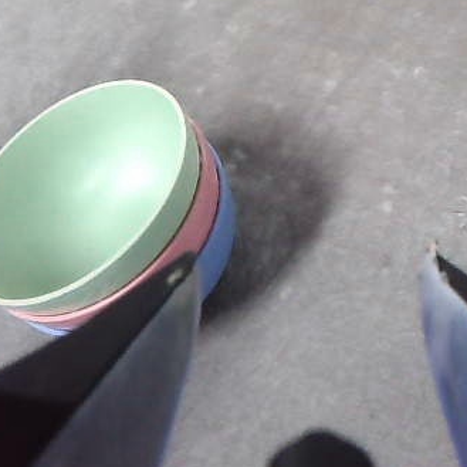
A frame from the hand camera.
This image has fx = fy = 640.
The along-axis distance from the fingertips to the green bowl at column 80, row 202 works out to eleven inches.
Measured against the claw, the green bowl lies left.
